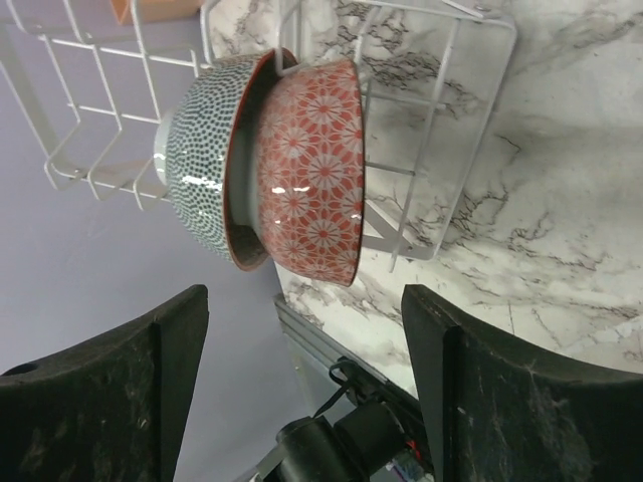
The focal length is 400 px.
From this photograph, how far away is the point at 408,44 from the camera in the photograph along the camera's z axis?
9.24 inches

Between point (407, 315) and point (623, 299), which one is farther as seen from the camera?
point (623, 299)

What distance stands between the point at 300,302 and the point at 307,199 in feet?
1.373

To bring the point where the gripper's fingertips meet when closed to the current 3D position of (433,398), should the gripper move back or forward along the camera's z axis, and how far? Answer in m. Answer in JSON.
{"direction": "back", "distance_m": 0.036}

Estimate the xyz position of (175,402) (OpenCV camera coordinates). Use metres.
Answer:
(-0.043, 0.046, 0.114)

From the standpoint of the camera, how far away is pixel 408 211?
29.3 centimetres

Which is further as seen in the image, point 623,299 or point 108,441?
point 623,299

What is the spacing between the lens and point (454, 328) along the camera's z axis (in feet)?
0.323

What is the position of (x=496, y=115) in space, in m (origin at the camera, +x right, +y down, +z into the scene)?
(0.090, -0.066, 0.205)

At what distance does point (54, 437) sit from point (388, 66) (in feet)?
0.839

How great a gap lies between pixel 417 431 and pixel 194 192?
1.135 feet

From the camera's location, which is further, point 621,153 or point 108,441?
point 621,153

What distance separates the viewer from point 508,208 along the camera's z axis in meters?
0.220

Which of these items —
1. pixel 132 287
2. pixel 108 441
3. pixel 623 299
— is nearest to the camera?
pixel 108 441

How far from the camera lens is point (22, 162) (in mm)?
447

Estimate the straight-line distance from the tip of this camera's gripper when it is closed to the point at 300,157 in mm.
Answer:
53

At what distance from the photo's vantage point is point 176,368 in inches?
4.50

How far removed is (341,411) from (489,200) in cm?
37.4

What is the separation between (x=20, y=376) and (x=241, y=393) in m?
0.646

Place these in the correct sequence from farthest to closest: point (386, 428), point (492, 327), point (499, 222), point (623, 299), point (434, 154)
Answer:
point (386, 428) → point (434, 154) → point (499, 222) → point (623, 299) → point (492, 327)

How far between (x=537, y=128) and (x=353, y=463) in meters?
0.328

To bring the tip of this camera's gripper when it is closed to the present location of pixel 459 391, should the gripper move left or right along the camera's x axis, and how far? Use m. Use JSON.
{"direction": "right", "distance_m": 0.039}

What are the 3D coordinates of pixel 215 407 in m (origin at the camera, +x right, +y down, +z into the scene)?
(-0.177, 0.270, 0.645)

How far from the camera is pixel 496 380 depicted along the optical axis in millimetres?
73

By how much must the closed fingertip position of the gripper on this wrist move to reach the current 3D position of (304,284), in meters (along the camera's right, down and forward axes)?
(-0.017, 0.037, 0.372)

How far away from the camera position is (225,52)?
458mm

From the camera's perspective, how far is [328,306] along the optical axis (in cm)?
48.7
